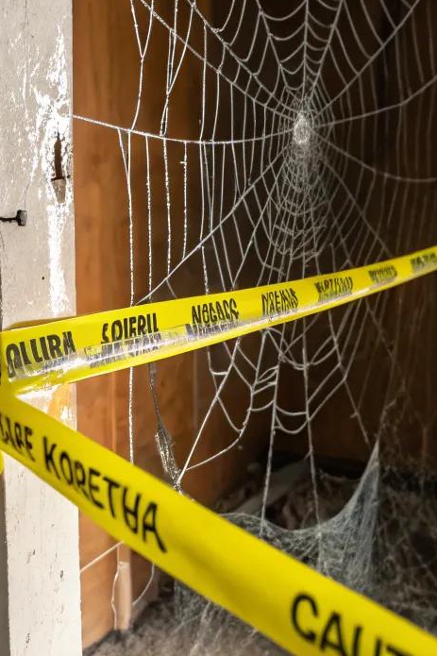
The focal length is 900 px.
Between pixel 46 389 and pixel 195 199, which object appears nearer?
pixel 46 389

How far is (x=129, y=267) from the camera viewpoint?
102 inches

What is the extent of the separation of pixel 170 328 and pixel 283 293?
322 mm

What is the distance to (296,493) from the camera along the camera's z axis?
11.2 ft

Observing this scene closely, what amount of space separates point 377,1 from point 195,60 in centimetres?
94

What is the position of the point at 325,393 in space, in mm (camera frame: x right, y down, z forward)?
(429, 257, 3701)

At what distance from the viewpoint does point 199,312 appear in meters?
1.30

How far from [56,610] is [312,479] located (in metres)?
2.13

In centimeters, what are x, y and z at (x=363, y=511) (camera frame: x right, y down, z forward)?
(50, 62, 319)

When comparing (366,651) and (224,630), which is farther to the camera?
(224,630)

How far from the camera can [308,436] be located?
3.70m

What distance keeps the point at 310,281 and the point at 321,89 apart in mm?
1877

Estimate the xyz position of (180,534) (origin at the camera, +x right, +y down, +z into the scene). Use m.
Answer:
(-0.03, 0.17, 0.79)

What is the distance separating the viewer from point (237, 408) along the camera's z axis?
3.29 m

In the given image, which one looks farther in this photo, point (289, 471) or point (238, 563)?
point (289, 471)

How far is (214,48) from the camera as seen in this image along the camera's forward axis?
290 centimetres

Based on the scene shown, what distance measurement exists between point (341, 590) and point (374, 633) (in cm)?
5

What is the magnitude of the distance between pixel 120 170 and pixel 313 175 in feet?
2.70

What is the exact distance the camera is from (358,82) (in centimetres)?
336

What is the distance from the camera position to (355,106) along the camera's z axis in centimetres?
343

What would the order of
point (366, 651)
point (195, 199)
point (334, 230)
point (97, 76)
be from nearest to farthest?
point (366, 651), point (97, 76), point (195, 199), point (334, 230)

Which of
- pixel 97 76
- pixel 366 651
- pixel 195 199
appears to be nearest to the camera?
pixel 366 651

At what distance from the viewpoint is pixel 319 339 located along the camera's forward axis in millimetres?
3551
